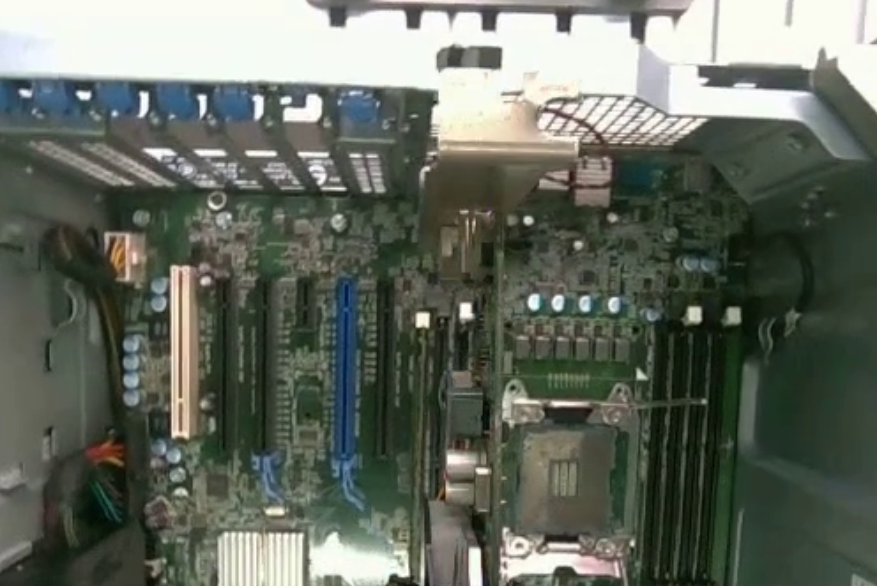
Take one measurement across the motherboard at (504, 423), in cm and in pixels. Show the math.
True size ~ 31.2 cm
Endpoints: (130, 445), (734, 411)
Apparent size = sqrt((734 - 130)**2 + (445 - 411)**2) = 605 px
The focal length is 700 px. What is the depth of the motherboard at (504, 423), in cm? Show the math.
Distance from the camera = focal length * true size / apparent size = 700 * 31.2 / 605 = 36.1 cm
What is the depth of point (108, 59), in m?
0.201
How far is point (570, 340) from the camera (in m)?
0.359
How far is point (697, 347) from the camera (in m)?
0.359
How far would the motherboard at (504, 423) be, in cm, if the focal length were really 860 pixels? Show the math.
Distance from the camera = focal length * true size / apparent size = 860 * 31.2 / 605 = 44.4 cm
